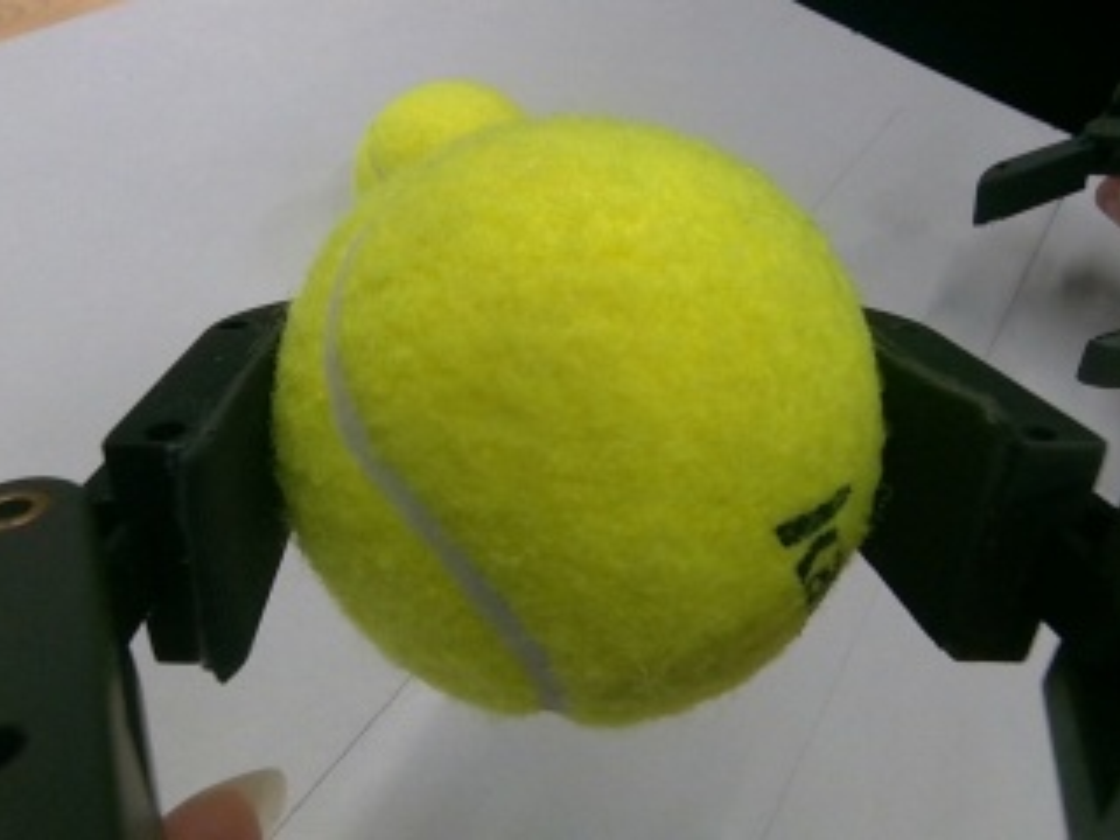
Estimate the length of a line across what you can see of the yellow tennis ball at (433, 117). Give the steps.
Real size ≈ 4.9 cm
Edge pixels: (357, 154), (496, 88)
Size in the image = √((496 − 357)² + (154 − 88)²) = 154 px
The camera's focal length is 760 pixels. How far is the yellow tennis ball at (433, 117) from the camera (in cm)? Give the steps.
Depth = focal length × real size / size in the image = 760 × 4.9 / 154 = 24.2 cm
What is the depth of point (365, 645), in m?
0.196
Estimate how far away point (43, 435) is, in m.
0.215
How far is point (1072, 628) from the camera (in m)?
0.073
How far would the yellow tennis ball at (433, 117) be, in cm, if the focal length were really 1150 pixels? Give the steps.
Depth = focal length × real size / size in the image = 1150 × 4.9 / 154 = 36.6 cm
